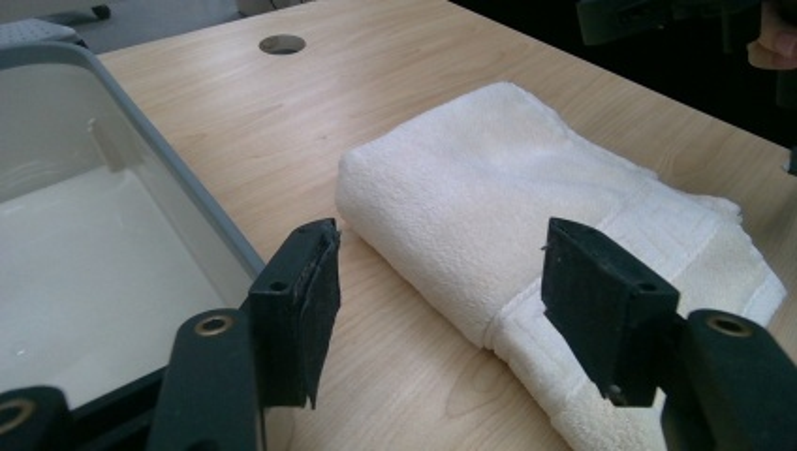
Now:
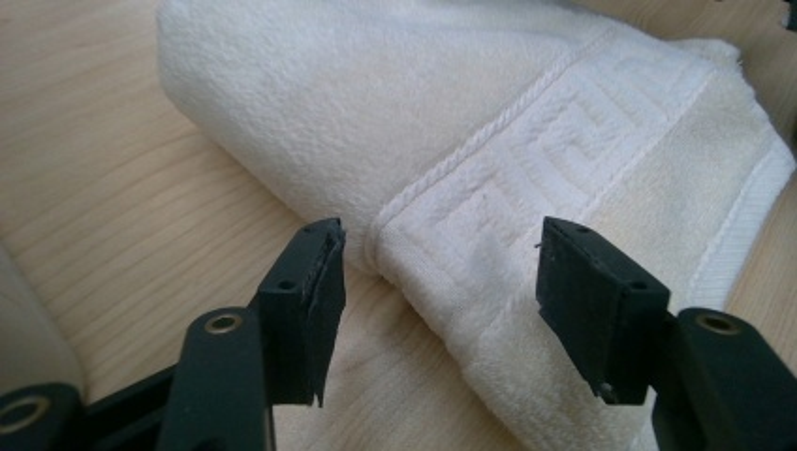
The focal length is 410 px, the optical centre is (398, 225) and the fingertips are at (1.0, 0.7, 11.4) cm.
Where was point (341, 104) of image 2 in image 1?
[475, 236]
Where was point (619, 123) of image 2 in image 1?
[654, 256]
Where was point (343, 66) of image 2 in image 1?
[475, 211]
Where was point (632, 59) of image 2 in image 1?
[662, 209]
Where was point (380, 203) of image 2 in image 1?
[502, 304]
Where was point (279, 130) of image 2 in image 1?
[432, 248]
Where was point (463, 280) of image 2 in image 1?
[555, 357]
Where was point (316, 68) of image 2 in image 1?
[458, 211]
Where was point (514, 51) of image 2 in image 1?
[582, 203]
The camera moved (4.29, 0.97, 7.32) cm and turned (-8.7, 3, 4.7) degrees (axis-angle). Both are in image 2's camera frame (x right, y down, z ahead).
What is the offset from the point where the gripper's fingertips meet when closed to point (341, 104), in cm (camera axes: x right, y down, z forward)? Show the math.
Match in image 1: (475, 236)
Lens distortion: small
With the camera's turn undone = (475, 236) rotated by (8.7, -3, -4.7) degrees = (452, 168)
Disparity in x = 452 − 341 = 111 px
Pixels from centre = 452 − 398 = 54 px
Depth = (focal length × move right − pixels from centre × move ahead) ÷ disparity = (410 × 4.29 − 54 × 7.32) ÷ 111 = (1758.9 − 395.28) ÷ 111 = 1363.62 ÷ 111 = 12.3 cm
Right of the camera = (x − centre x) × depth ÷ focal length = (341 − 398) × 12.3 ÷ 410 = -1.7 cm
Down from the camera = (y − centre y) × depth ÷ focal length = (104 − 225) × 12.3 ÷ 410 = -3.6 cm
Offset = (right, down, depth) − fingertips = (-1.7, -3.6, 12.3) − (1.0, 0.7, 11.4) = (-2.7, -4.3, 0.9) cm
Would the fingertips close on that exact spot? no
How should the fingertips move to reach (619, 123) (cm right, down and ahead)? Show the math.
Match in image 1: (654, 256)
Lens distortion: small
With the camera's turn undone = (654, 256) rotated by (8.7, -3, -4.7) degrees = (625, 174)
Disparity in y = 174 − 123 = 51 px
Pixels from centre = 174 − 225 = -51 px
Depth = (focal length × move down − pixels from centre × move ahead) ÷ disparity = (410 × 0.97 − (-51) × 7.32) ÷ 51 = (397.7 − (-373.32)) ÷ 51 = 771.02 ÷ 51 = 15.1 cm
Right of the camera = (x − centre x) × depth ÷ focal length = (619 − 398) × 15.1 ÷ 410 = 8.1 cm
Down from the camera = (y − centre y) × depth ÷ focal length = (123 − 225) × 15.1 ÷ 410 = -3.8 cm
Offset = (right, down, depth) − fingertips = (8.1, -3.8, 15.1) − (1.0, 0.7, 11.4) = (7.1, -4.5, 3.7) cm
Would the fingertips close on that exact spot? no
